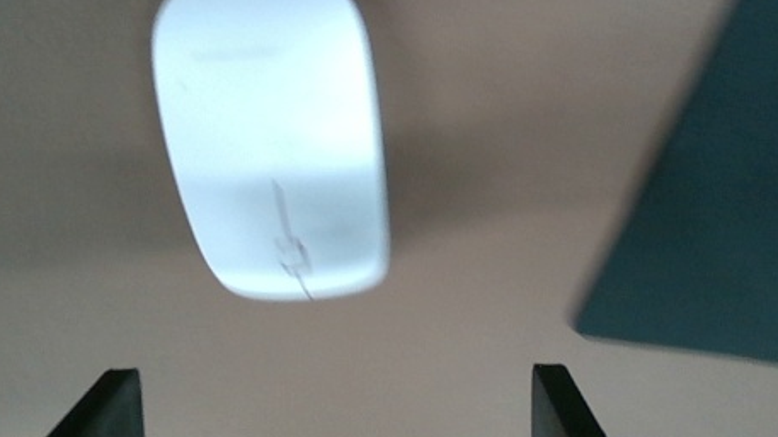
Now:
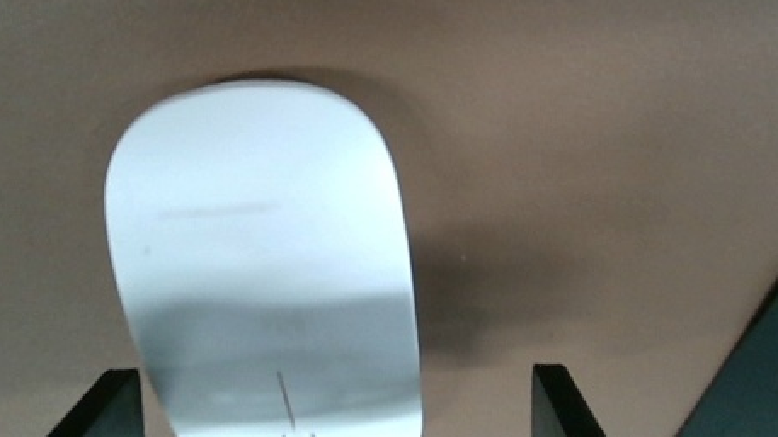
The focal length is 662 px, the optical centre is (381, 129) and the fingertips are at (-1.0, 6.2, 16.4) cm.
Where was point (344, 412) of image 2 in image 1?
[329, 239]
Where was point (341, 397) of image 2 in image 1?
[326, 227]
